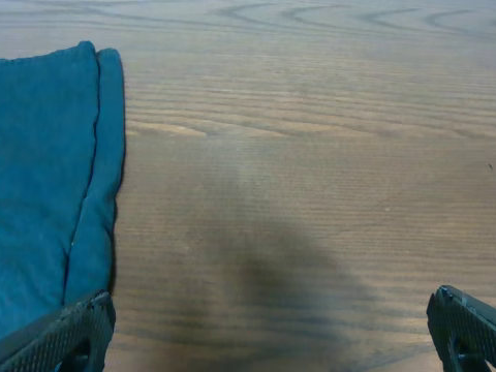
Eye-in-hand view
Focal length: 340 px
The side-to-side move that centers the gripper on the navy cloth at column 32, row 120 is 212 mm left.
The approach depth from the fingertips to the navy cloth is about 219 mm.
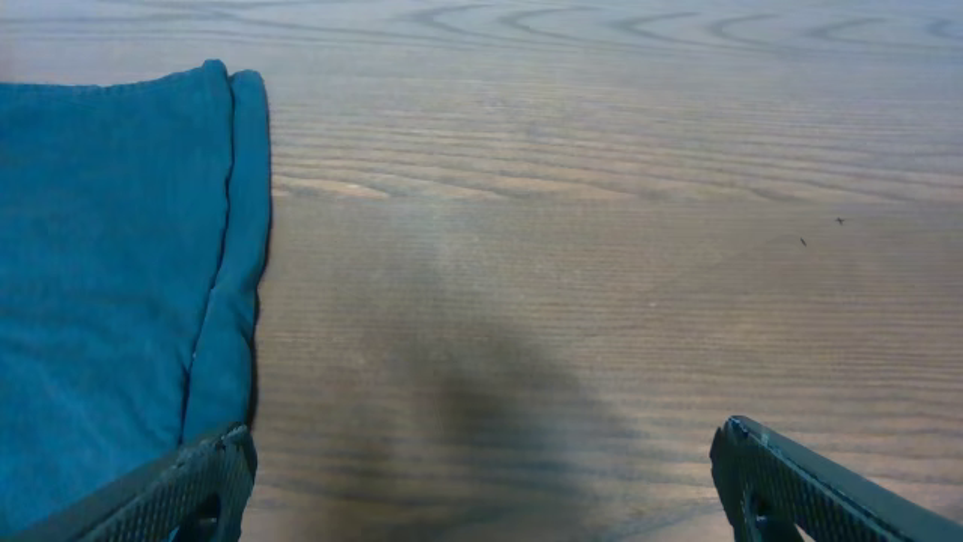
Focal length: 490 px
The side-to-side move that centers the gripper on the navy cloth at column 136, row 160 is 219 mm left.
The approach depth from the fingertips to the navy cloth is about 231 mm.
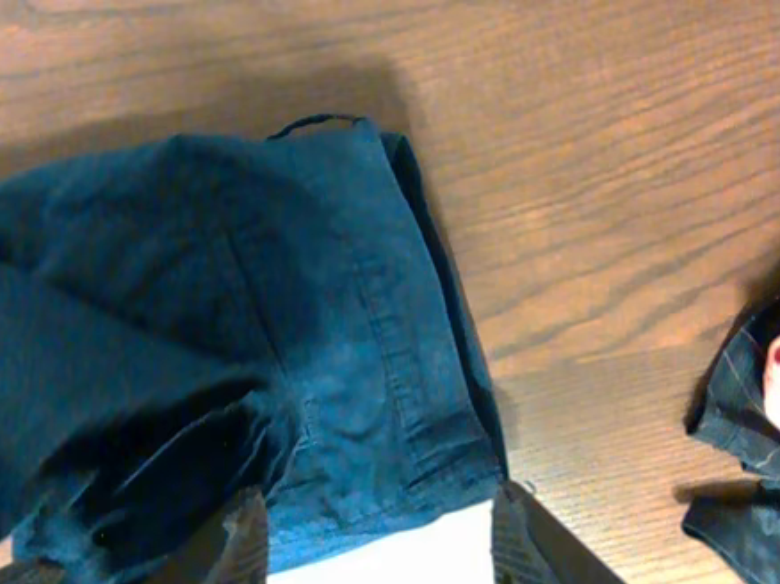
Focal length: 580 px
The side-to-side move that centers the gripper on the navy cloth at column 157, row 330 is 110 mm left.
The approach depth from the fingertips to the navy cloth at column 157, row 330 is about 188 mm.
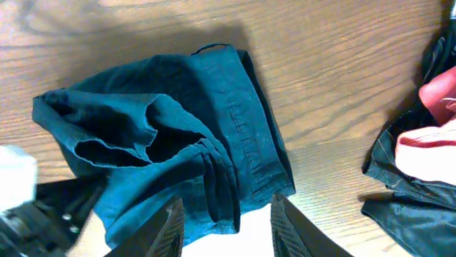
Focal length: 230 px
The side-to-side move that centers the gripper on the red garment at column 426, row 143 is 228 mm right.
The approach depth from the fingertips to the dark cloth at column 168, row 127 is about 184 mm.
